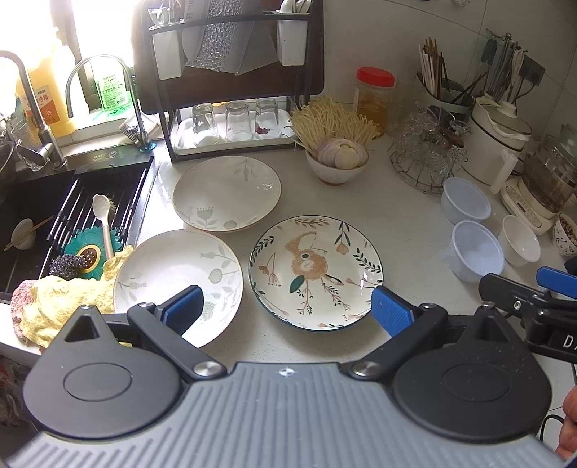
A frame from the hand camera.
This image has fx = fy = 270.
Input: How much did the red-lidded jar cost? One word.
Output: Unknown
Input: Depth reading at the surface at x=462, y=213 (centimetres)? Round it. Spell it out.
Output: forty-two centimetres
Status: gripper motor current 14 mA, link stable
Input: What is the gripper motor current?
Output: 14 mA
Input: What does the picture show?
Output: A kitchen counter with patterned plates, bowls, utensils and a sink area, with black and blue gripper parts in the foreground.
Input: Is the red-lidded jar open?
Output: No, its lid is on.
Input: In terms of depth, which comes first from the camera: the counter at x=396, y=216 or the bird-patterned plate at x=317, y=272?
Output: the bird-patterned plate
